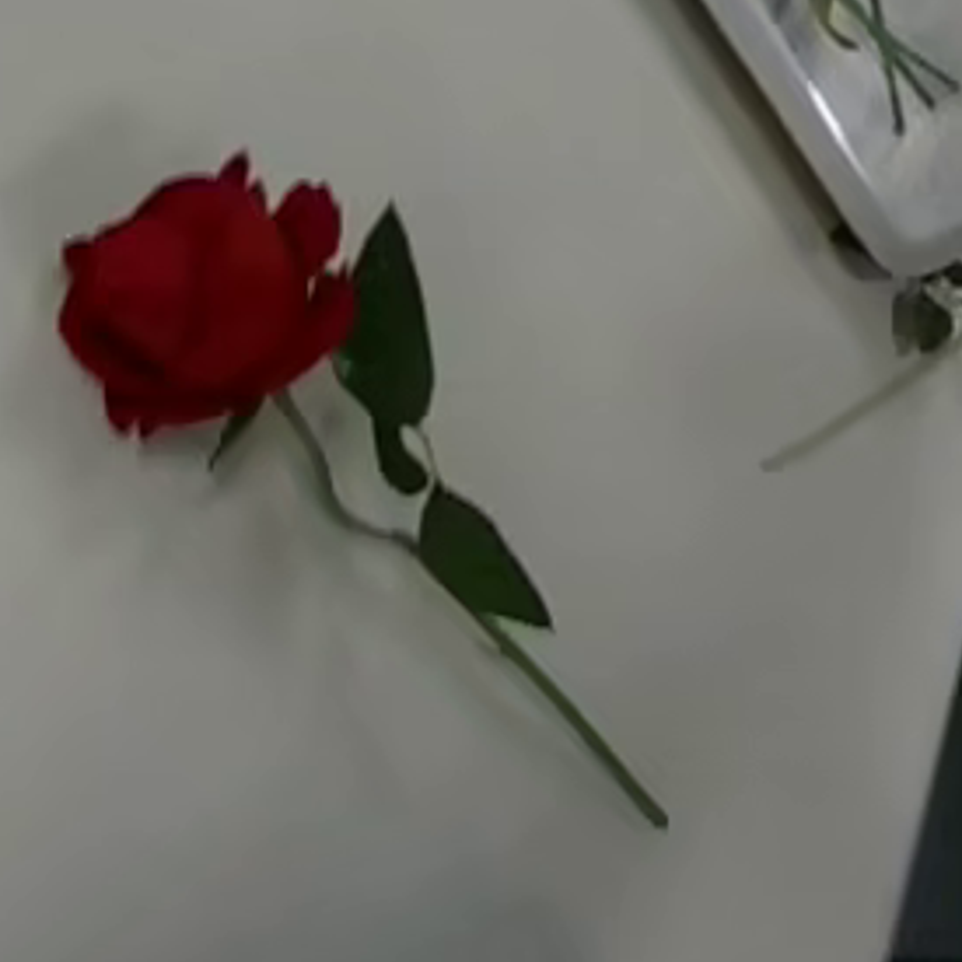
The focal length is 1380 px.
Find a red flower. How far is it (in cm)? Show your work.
Pixel: (197, 302)
Opposite edges: (86, 365), (338, 221)
Size in the image = √((338 - 86)² + (365 - 221)²) = 290 px
True size ≈ 9.1 cm
Depth = focal length × true size / size in the image = 1380 × 9.1 / 290 = 43.3 cm
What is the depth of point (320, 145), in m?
0.53
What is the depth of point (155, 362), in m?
0.40
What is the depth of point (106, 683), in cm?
39.6
